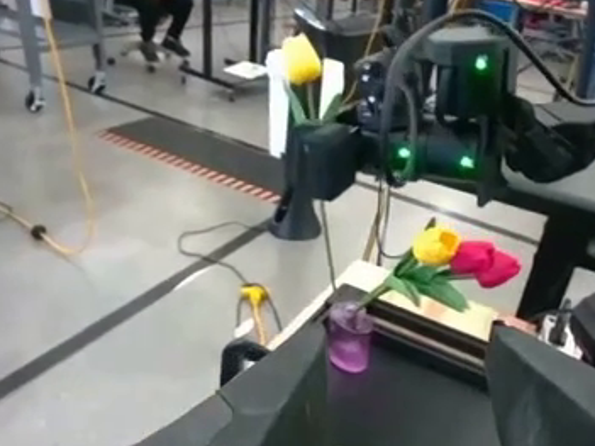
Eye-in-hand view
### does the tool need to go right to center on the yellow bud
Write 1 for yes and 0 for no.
1

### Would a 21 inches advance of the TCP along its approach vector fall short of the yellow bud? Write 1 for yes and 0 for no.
0

